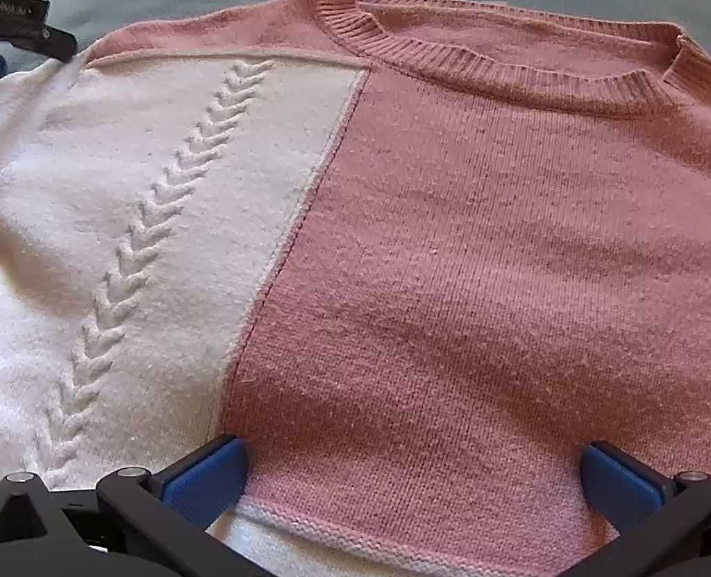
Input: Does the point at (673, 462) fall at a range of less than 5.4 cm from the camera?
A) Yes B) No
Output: B) No
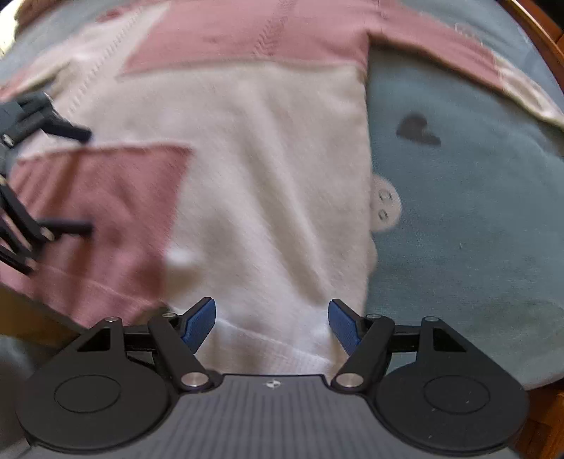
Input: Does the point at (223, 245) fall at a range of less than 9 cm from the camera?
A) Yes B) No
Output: B) No
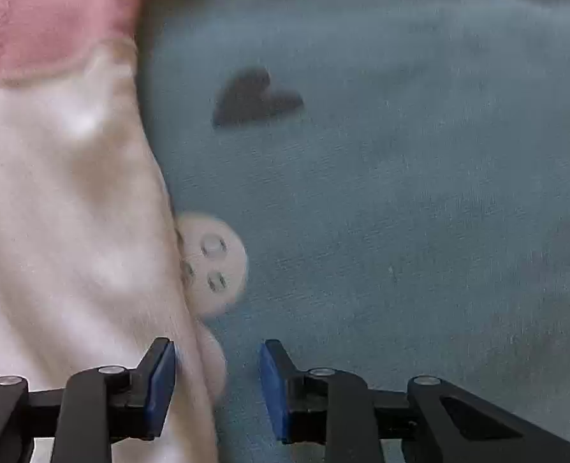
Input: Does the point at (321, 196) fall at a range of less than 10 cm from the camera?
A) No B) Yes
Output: A) No
